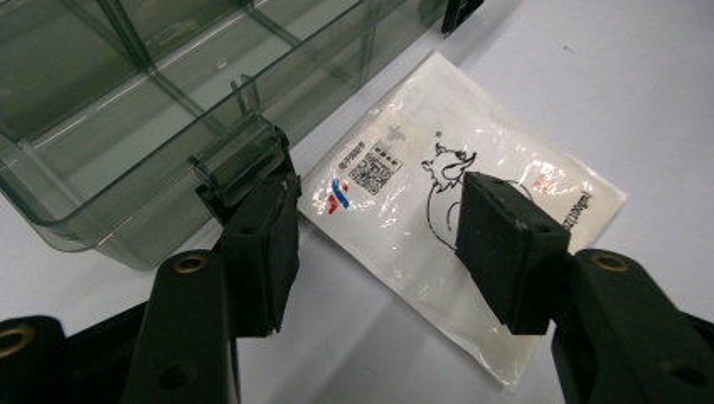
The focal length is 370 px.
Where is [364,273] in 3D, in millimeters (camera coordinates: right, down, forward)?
(2, 21, 110)

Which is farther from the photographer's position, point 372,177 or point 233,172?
point 372,177

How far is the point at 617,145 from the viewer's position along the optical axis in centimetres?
13.9

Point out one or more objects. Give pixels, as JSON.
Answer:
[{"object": "small clear packet", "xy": [447, 202]}]

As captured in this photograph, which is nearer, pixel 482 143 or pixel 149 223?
pixel 149 223

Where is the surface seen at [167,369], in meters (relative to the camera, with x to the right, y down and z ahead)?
(-0.023, 0.021, 0.044)

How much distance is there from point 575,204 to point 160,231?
0.122 meters

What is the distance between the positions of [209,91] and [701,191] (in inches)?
7.24

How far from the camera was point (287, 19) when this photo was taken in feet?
0.497

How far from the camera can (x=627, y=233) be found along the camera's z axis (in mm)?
123

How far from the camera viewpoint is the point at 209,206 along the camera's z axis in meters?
0.092

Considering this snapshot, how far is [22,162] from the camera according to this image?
4.52 inches

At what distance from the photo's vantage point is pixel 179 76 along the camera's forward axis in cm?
13.4

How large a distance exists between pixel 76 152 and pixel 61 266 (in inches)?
1.51

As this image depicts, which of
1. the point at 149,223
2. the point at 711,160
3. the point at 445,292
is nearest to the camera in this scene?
the point at 149,223

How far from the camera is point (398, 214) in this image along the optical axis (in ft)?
0.380

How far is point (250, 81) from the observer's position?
0.085m
